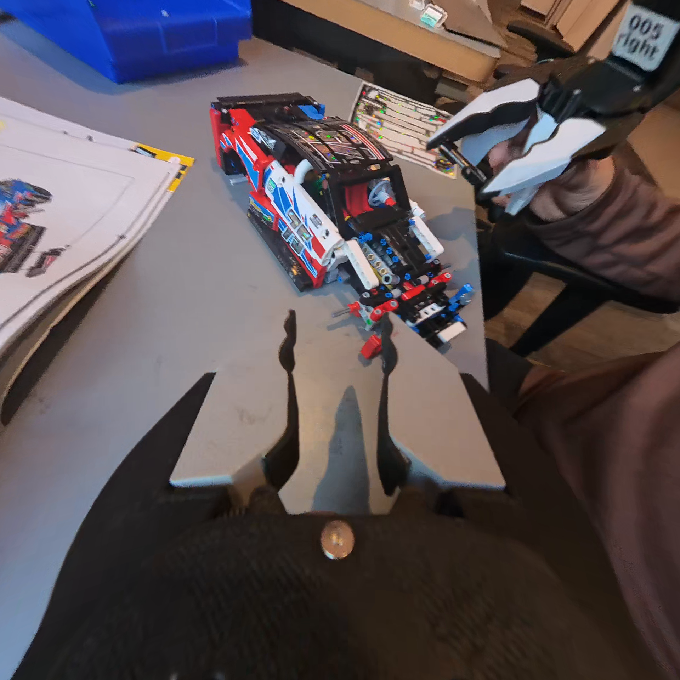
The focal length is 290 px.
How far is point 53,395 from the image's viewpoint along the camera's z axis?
158 millimetres

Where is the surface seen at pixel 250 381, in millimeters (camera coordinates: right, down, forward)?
(-28, 13, 90)

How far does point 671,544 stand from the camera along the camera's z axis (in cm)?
16.7

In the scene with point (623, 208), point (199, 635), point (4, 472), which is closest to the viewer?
point (199, 635)

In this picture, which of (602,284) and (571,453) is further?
(602,284)

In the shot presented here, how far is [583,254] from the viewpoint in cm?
32.3

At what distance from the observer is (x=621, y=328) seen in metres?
1.422

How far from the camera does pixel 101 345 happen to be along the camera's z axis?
0.177 meters

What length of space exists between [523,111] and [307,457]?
30.8cm

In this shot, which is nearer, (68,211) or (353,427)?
(353,427)

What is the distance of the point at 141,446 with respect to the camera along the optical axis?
0.070 m

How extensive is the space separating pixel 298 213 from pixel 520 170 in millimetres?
160

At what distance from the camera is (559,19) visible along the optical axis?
4799 mm

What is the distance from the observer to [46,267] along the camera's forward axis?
0.569 ft

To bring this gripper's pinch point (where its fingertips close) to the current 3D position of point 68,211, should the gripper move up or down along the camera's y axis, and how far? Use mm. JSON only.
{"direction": "up", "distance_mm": 83}

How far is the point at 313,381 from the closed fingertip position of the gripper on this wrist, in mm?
65

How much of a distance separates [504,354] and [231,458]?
386 millimetres

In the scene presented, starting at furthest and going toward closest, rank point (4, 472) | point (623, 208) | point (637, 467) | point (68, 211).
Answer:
point (623, 208) → point (68, 211) → point (637, 467) → point (4, 472)

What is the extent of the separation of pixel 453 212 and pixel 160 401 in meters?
0.354

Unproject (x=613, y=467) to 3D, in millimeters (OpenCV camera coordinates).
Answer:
(196, 91, 204)

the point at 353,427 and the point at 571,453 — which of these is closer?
the point at 353,427

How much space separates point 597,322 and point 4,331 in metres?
1.914

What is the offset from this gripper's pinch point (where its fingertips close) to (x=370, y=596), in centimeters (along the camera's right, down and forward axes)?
(0.5, 5.4, -10.9)

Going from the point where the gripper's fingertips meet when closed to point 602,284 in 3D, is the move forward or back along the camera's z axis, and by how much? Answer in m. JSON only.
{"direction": "forward", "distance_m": 0.186}

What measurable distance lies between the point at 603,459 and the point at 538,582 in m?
0.239

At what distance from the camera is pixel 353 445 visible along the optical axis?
0.182 meters

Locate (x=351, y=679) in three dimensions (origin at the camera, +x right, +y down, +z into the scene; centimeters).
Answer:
(0.1, 4.4, 3.7)
